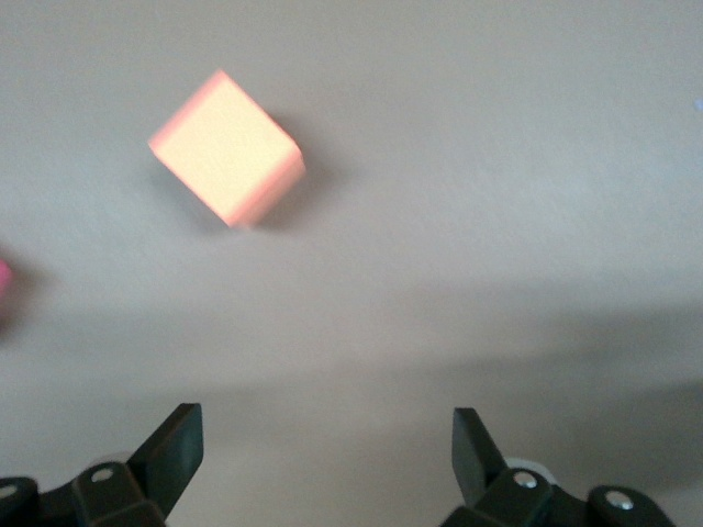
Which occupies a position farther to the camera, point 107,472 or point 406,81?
point 406,81

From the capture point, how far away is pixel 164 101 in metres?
0.29

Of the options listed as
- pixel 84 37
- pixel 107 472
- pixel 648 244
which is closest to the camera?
pixel 107 472

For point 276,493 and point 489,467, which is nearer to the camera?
point 489,467

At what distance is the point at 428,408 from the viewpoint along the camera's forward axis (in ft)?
1.02

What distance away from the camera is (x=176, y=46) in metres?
0.29

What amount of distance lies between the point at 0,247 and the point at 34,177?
0.178 ft

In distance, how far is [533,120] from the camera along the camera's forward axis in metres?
0.31

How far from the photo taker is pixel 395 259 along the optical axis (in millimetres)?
307

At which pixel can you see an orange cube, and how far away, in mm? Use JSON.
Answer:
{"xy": [227, 147], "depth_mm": 239}

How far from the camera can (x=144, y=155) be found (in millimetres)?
296

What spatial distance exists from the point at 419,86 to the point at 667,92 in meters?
0.19

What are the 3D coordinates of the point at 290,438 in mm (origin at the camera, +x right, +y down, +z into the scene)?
(-47, 124, 308)

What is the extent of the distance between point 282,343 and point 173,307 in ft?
0.27

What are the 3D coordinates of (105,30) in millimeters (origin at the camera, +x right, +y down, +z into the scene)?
(-172, -164, 291)

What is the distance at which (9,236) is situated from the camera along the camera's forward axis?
293 millimetres

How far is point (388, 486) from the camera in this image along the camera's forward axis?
0.31m

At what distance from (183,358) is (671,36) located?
0.42 metres
